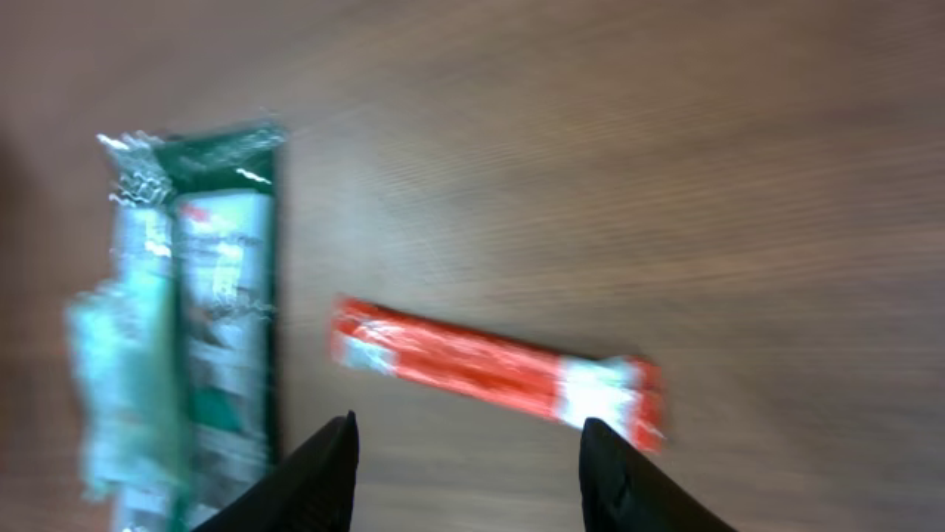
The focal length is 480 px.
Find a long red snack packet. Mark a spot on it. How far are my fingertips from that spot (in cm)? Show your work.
Where the fingertips would meet: pixel (466, 441), depth ~ 9.5 cm
Long red snack packet: pixel (566, 389), depth ~ 18.9 cm
Ahead = object depth - fingertip depth = 18.9 - 9.5 = 9.4 cm
Right of the fingertips ~ 3.9 cm
Down from the fingertips ~ 1.4 cm
Straight-line distance = sqrt(ahead**2 + right**2 + down**2) = sqrt(9.4**2 + 3.9**2 + 1.4**2) = 10.3 cm
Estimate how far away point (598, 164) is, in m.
0.192
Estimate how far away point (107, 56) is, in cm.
33.6
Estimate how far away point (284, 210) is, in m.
0.264
